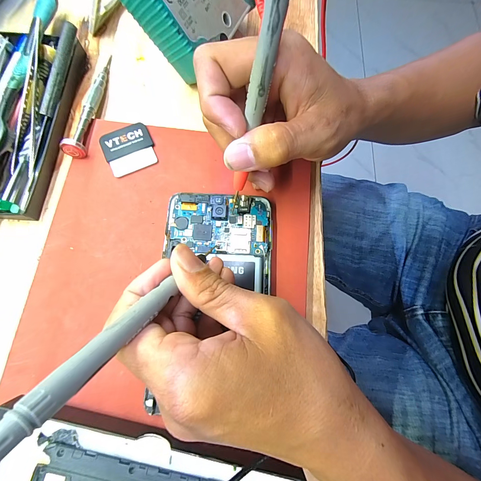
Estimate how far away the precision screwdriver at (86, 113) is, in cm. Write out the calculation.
Edges: (109, 56), (79, 158)
True size across the line of sight ~ 8.9 cm
Size in the image = sqrt((109 - 79)**2 + (158 - 56)**2) = 106 px
Focal length ~ 260 px
Distance from the camera = focal length * true size / size in the image = 260 * 8.9 / 106 = 21.8 cm
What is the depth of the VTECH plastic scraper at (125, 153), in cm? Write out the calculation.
Edges: (105, 159), (153, 140)
True size across the line of sight ~ 4.2 cm
Size in the image = sqrt((153 - 105)**2 + (159 - 140)**2) = 52 px
Distance from the camera = focal length * true size / size in the image = 260 * 4.2 / 52 = 21.0 cm
